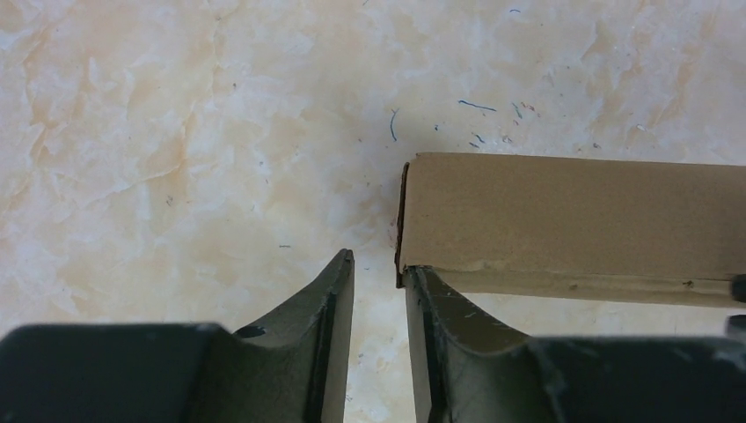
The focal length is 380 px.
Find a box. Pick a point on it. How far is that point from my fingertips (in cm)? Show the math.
Where the fingertips would meet: pixel (379, 261), depth ≈ 14.9 cm
Box: pixel (544, 226), depth ≈ 12.9 cm
Ahead = object depth − fingertip depth = 12.9 − 14.9 = -2.0 cm
Right of the fingertips ≈ 5.7 cm
Down from the fingertips ≈ -1.4 cm
Distance = √(ahead² + right² + down²) = √((-2.0)² + 5.7² + (-1.4)²) = 6.2 cm
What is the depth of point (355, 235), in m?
0.244
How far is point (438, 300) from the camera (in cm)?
9.5
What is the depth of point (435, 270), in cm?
12.7
